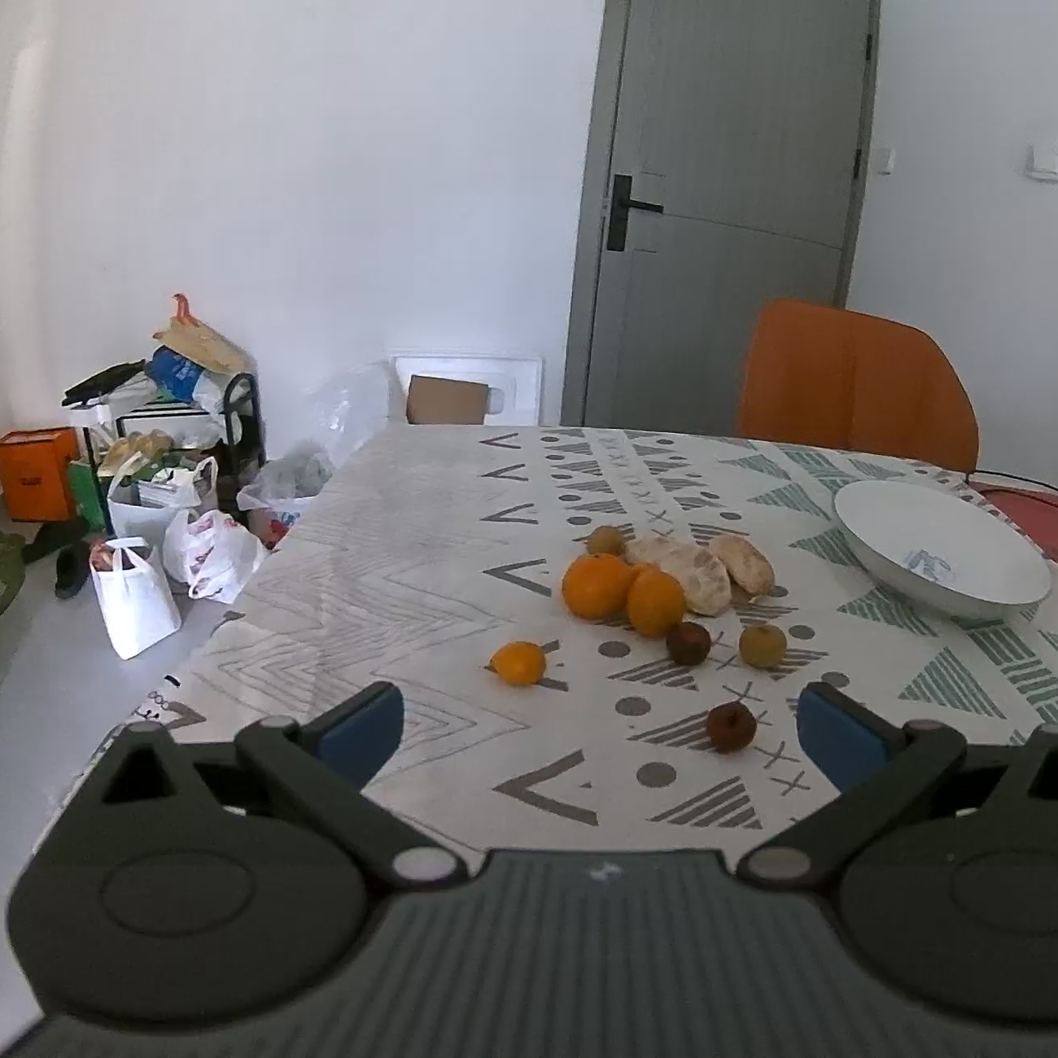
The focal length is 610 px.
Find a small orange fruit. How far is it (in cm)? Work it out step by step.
Pixel: (518, 662)
Edge pixels: (487, 664), (546, 664)
Span in the image = 546 − 487 = 59 px
Actual span ≈ 3.1 cm
Depth = focal length × actual span / span in the image = 610 × 3.1 / 59 = 32.1 cm
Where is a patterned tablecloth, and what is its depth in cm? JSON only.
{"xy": [448, 554], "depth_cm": 40.8}
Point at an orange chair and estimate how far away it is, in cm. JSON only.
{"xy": [854, 383], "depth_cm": 95.0}
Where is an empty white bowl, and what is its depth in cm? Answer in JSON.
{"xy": [940, 556], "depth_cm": 47.9}
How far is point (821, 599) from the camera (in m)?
0.41
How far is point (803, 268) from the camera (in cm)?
170.9
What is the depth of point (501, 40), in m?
1.27
